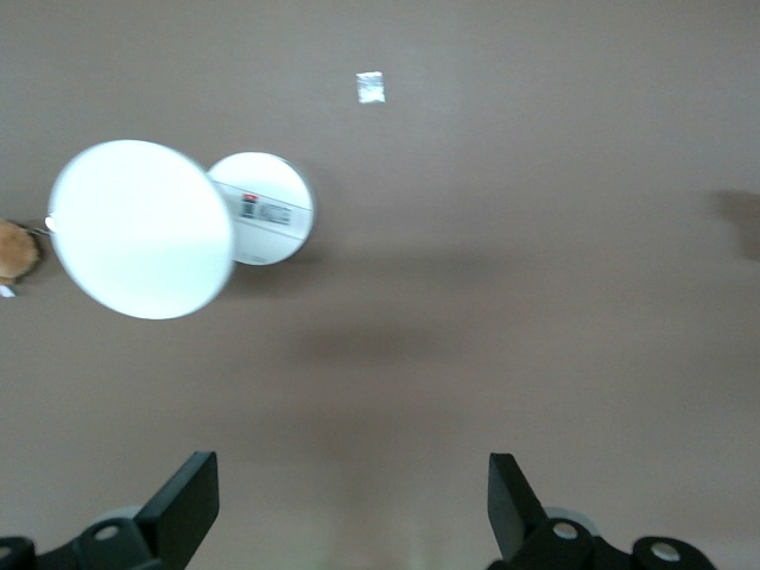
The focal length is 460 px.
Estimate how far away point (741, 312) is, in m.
0.562
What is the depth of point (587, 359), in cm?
57.5
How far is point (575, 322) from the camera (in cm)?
56.1
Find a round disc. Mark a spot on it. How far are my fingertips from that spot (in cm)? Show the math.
Where the fingertips would meet: pixel (354, 464), depth ≈ 16.4 cm
Round disc: pixel (144, 236), depth ≈ 29.8 cm
Ahead = object depth − fingertip depth = 29.8 − 16.4 = 13.4 cm
Right of the fingertips ≈ -14.6 cm
Down from the fingertips ≈ -9.7 cm
Straight-line distance = √(ahead² + right² + down²) = √(13.4² + (-14.6)² + (-9.7)²) = 22.1 cm
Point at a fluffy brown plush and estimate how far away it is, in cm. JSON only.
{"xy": [19, 254], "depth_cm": 49.8}
